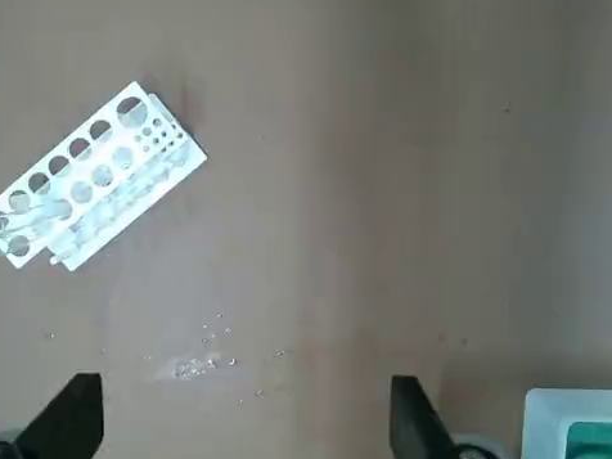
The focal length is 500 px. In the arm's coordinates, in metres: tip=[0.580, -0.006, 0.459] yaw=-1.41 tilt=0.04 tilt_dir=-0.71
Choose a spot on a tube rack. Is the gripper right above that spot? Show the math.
Tube rack: pixel (90, 193)
Spot straight below the gripper: (263, 225)
Error right in the picture ≈ -0.176 m
Error up in the picture ≈ 0.045 m
Picture right, in the arm's axes = (cos(yaw), sin(yaw)) = (cos(-1.41), sin(-1.41)) = (0.160, -0.987)
Picture up, in the arm's axes = (-sin(yaw), cos(yaw)) = (0.987, 0.160)
Move = error right × picture right + error up × picture up = -0.176 × (0.160, -0.987) + 0.045 × (0.987, 0.160) = (0.016, 0.181) m
Goal = tip + move = (0.580, -0.006) + (0.016, 0.181) = (0.596, 0.175) m
Length of the move = √(0.016² + 0.181²) = 0.182 m
Lined up (within 0.02 m)? 0.182 ≥ 0.02, so no
